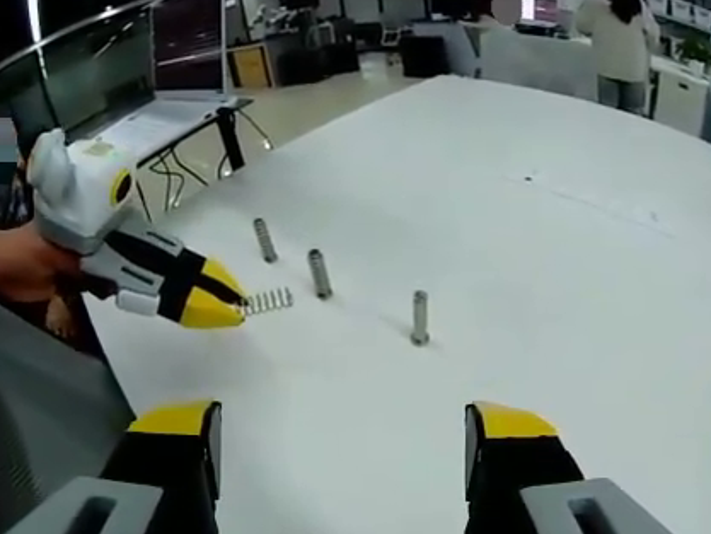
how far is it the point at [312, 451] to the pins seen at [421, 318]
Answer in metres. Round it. 0.14 m
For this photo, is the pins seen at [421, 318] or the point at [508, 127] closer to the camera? the pins seen at [421, 318]
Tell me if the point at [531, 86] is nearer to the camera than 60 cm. no
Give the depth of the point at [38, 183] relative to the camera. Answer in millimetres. 155 mm
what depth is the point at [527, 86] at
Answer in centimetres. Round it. 104 cm
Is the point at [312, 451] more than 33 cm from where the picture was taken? no
